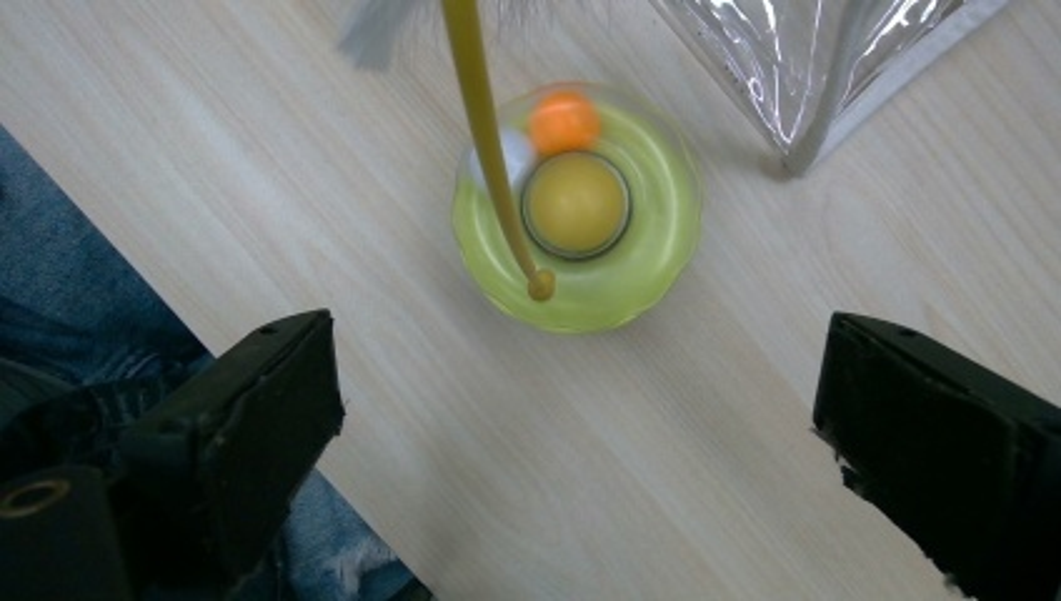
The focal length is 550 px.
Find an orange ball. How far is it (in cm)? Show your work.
Location: (564, 121)
Edge pixels: (530, 128), (596, 115)
Size in pixels = √((596 - 530)² + (128 - 115)²) = 67 px
Real size ≈ 2.3 cm
Depth = focal length × real size / size in pixels = 550 × 2.3 / 67 = 18.9 cm
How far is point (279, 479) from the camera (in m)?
0.074
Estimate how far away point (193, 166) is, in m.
0.234
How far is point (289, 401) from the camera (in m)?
0.077
